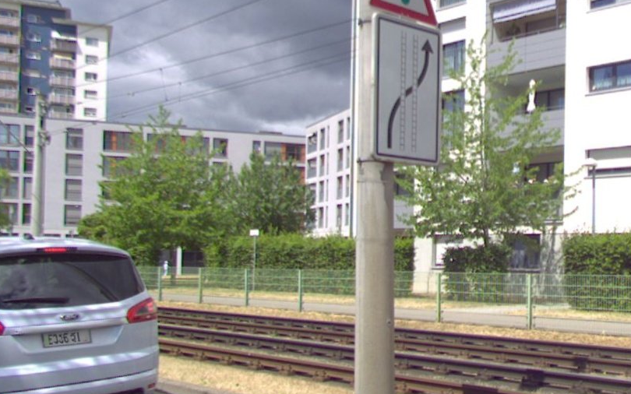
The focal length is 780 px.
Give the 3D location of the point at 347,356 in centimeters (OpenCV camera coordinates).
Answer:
(52, 242, 1219)

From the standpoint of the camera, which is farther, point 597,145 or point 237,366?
point 597,145

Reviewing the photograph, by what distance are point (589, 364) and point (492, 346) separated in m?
3.27

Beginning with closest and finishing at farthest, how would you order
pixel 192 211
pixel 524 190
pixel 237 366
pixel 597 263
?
pixel 237 366
pixel 597 263
pixel 524 190
pixel 192 211

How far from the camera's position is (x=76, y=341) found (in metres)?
6.50

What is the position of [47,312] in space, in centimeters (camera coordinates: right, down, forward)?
(-195, 85, 629)

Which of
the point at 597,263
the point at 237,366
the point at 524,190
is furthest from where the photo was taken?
the point at 524,190

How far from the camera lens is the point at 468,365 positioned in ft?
38.5

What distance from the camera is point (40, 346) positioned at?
20.7 feet

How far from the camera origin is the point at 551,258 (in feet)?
83.9

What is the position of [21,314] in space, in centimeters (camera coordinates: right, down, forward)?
(-209, 85, 618)

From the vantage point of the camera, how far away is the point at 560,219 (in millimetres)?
22528

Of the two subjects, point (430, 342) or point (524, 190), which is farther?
point (524, 190)

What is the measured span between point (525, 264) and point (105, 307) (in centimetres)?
2215

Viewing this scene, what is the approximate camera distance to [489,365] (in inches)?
454

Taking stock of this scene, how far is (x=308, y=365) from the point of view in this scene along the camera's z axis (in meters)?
12.0

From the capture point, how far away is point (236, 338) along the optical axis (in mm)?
16682

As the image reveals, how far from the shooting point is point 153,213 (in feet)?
109

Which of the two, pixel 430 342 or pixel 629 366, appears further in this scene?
pixel 430 342

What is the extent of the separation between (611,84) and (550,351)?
1434 cm

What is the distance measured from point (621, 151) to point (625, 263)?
21.1ft

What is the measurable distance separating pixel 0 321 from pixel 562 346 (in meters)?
9.06

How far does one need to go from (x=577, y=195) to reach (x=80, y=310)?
57.5 ft
